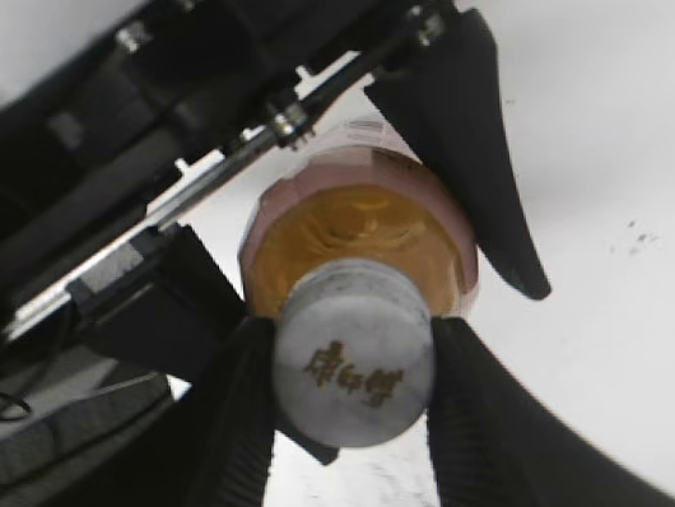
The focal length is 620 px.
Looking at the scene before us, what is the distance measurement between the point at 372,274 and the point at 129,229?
0.063 meters

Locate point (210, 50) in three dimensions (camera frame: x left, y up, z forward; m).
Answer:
(0.022, 0.035, 0.108)

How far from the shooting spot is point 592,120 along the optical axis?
0.314 meters

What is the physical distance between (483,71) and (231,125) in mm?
56

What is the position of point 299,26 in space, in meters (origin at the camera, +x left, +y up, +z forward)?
(0.007, 0.044, 0.121)

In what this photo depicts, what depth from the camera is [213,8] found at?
10.7cm

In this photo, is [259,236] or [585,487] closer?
[585,487]

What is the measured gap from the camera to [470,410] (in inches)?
3.52

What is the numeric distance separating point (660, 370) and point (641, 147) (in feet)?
0.404

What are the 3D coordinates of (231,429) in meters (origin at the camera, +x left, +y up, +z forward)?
(0.014, -0.024, 0.086)

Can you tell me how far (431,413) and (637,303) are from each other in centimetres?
25.9

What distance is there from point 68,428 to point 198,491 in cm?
117.0

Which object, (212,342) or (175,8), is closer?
(175,8)

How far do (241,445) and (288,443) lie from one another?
268 millimetres

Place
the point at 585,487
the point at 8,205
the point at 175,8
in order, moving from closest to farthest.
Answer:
the point at 585,487 < the point at 175,8 < the point at 8,205

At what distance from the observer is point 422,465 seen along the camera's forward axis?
352 millimetres

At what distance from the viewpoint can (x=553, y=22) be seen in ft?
0.997

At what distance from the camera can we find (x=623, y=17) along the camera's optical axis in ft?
0.994

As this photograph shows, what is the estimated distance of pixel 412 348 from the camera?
0.356 ft

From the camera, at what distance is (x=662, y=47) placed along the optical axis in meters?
0.306

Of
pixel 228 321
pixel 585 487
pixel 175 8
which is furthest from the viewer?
pixel 228 321

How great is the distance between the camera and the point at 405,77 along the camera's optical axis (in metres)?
0.140

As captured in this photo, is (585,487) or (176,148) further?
(176,148)
